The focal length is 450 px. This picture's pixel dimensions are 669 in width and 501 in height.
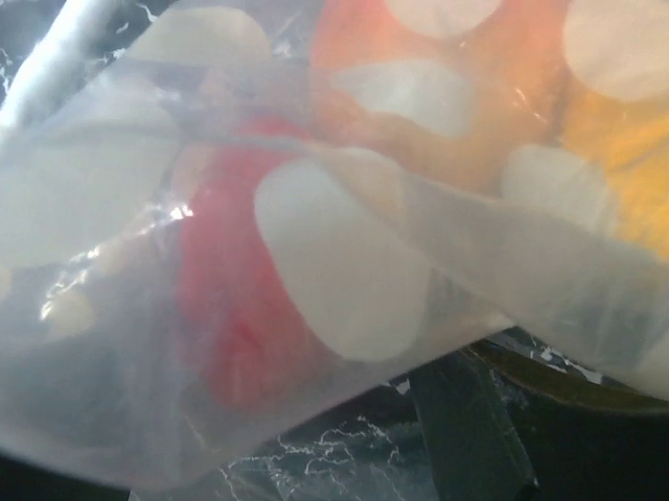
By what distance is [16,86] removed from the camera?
0.892 feet

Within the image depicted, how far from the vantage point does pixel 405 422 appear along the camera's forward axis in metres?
0.166

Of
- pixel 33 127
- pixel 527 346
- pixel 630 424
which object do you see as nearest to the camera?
pixel 630 424

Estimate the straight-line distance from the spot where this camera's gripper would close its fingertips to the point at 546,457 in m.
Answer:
0.093

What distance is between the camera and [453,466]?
0.106 metres

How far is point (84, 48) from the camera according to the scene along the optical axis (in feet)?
0.905

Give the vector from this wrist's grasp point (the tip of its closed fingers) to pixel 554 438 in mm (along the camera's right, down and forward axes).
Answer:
(49, 8, -81)

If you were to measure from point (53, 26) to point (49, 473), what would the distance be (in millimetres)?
297

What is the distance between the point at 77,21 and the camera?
0.267m

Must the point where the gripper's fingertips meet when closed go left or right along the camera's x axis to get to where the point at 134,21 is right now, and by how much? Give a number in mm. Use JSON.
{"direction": "left", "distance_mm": 111}

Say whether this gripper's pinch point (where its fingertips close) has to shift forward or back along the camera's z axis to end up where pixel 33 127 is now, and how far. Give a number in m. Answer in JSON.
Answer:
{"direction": "forward", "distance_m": 0.128}

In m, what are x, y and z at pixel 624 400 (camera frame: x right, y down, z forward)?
(0.043, 0.023, 0.072)

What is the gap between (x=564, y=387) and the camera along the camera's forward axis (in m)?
0.080

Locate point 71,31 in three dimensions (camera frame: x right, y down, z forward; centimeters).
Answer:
(-16.6, -13.8, 26.8)

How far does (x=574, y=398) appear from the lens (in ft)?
0.239

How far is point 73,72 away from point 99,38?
0.093 ft

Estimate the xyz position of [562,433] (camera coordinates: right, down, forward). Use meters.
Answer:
(0.031, 0.025, 0.065)

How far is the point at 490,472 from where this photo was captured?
0.087 meters

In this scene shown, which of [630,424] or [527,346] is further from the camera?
[527,346]

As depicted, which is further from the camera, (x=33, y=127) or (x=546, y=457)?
(x=33, y=127)

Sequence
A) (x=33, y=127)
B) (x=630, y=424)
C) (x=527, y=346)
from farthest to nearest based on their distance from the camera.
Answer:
(x=33, y=127) → (x=527, y=346) → (x=630, y=424)

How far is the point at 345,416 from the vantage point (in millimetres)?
175

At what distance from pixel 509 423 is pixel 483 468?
0.016 m

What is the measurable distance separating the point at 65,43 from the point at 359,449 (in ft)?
0.954

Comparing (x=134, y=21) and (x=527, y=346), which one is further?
(x=134, y=21)
